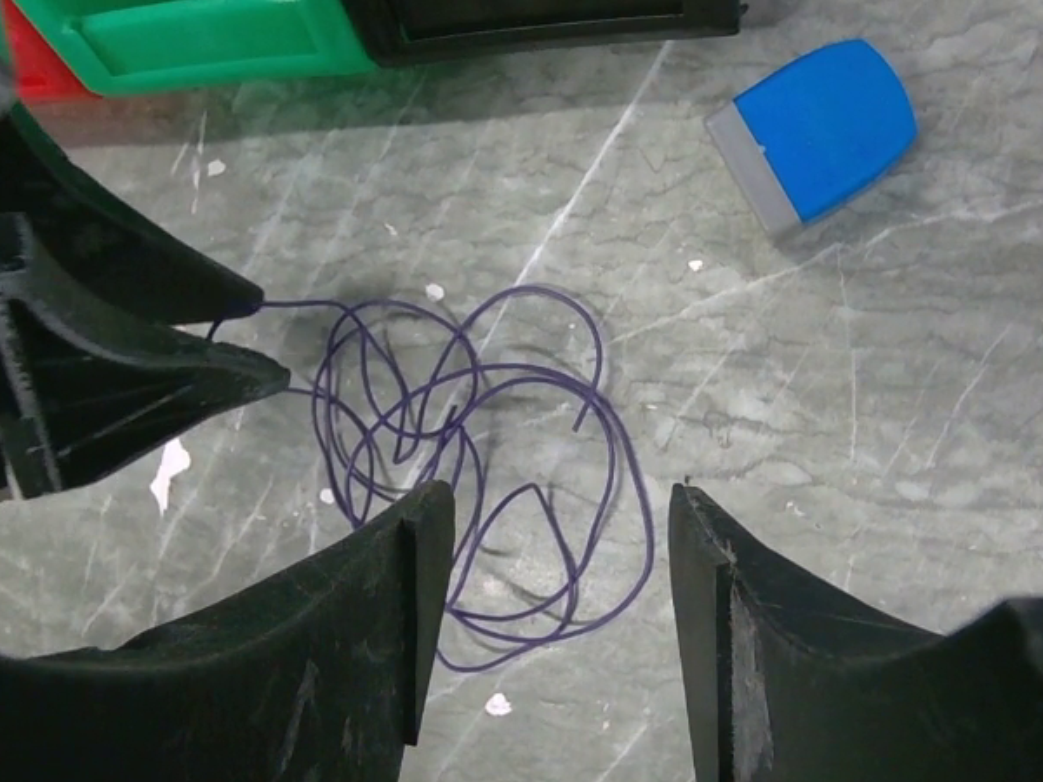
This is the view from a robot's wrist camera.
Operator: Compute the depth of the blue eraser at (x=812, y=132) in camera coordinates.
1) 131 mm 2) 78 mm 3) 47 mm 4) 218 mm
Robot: 4
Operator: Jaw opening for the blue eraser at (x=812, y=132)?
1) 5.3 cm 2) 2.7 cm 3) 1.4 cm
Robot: 1
